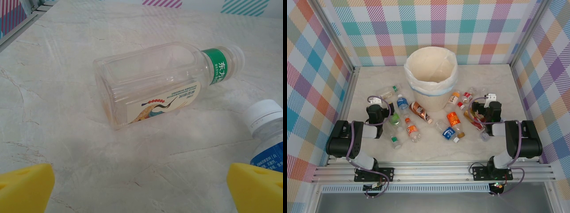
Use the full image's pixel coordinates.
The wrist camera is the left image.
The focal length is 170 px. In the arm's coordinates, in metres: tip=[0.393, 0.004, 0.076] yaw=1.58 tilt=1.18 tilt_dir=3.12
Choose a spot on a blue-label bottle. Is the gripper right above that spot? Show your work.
Blue-label bottle: at (267, 128)
Spot straight below the gripper: (135, 201)
Gap right in the image ≈ 0.101 m
Gap up in the image ≈ 0.040 m
Image right, in the arm's axes = (cos(yaw), sin(yaw)) = (cos(1.58), sin(1.58)) = (-0.009, 1.000)
Image up, in the arm's axes = (-sin(yaw), cos(yaw)) = (-1.000, -0.009)
Move = gap right × image right + gap up × image up = 0.101 × (-0.009, 1.000) + 0.040 × (-1.000, -0.009) = (-0.041, 0.101) m
Goal = tip + move = (0.393, 0.004) + (-0.041, 0.101) = (0.352, 0.105) m
Length of the move = √((-0.041)² + 0.101²) = 0.109 m
Lined up (within 0.02 m)? 0.109 ≥ 0.02, so no
